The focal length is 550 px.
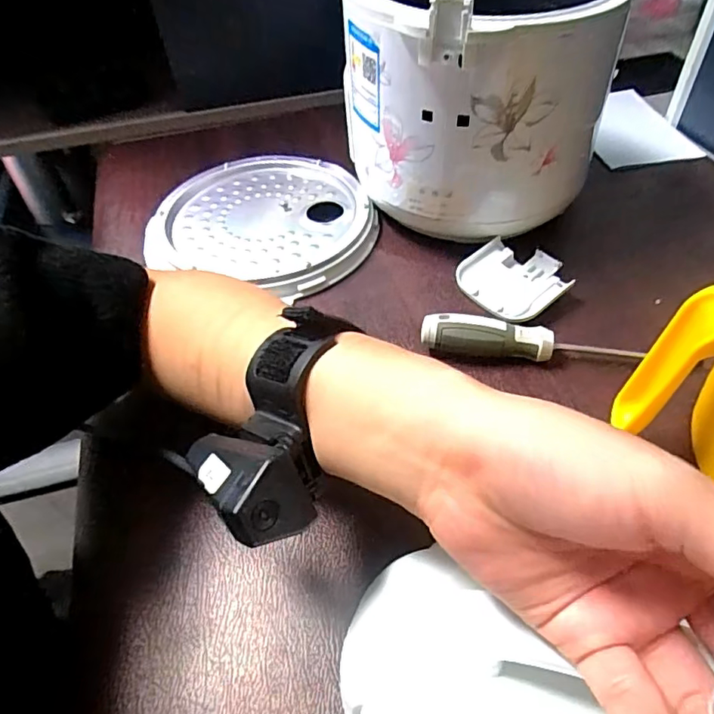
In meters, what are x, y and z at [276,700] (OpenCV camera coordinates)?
(-0.036, 0.156, 0.255)

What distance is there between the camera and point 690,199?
1.659 feet

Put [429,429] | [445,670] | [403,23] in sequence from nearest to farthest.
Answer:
1. [429,429]
2. [445,670]
3. [403,23]

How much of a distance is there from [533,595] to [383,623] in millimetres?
81

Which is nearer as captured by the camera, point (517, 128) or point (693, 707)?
point (693, 707)

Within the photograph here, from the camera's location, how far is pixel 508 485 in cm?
16.1

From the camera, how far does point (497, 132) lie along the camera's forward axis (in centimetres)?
36.7

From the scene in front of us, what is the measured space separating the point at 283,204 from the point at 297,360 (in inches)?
12.19

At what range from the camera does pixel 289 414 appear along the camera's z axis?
231mm

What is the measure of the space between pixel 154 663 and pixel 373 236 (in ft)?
1.11

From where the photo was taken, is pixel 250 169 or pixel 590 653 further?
pixel 250 169

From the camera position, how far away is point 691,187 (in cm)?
51.5

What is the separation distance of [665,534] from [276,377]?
0.15m

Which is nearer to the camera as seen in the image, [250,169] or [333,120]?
[250,169]

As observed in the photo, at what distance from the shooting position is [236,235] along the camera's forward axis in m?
0.47

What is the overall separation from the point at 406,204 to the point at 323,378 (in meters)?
0.25

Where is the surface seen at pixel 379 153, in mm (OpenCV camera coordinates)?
(18, -158, 421)

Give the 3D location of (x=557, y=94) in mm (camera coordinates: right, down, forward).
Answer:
(132, -173, 351)

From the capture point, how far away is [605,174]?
1.749ft

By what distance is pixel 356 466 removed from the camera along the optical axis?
212 mm

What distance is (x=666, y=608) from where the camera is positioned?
6.69 inches

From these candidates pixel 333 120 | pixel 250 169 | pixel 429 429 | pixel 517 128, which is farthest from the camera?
pixel 333 120
